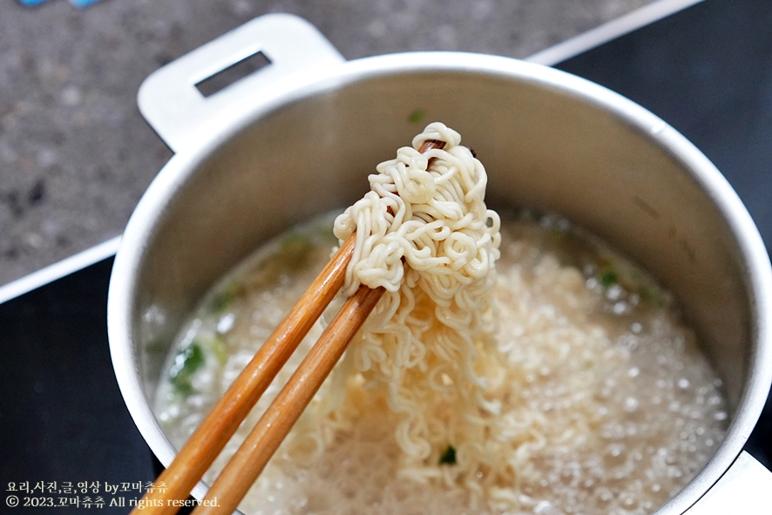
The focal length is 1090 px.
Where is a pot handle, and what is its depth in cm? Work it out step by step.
Position in the image: (238, 97)
Endpoints: (145, 118), (320, 34)
Apparent size = √((320 - 145)² + (118 - 34)²) = 194 px
True size ≈ 5.5 cm
Distance = focal length × true size / apparent size = 1090 × 5.5 / 194 = 30.9 cm
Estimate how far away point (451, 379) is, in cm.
28.0
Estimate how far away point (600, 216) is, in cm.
32.2
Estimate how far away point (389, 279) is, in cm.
24.3
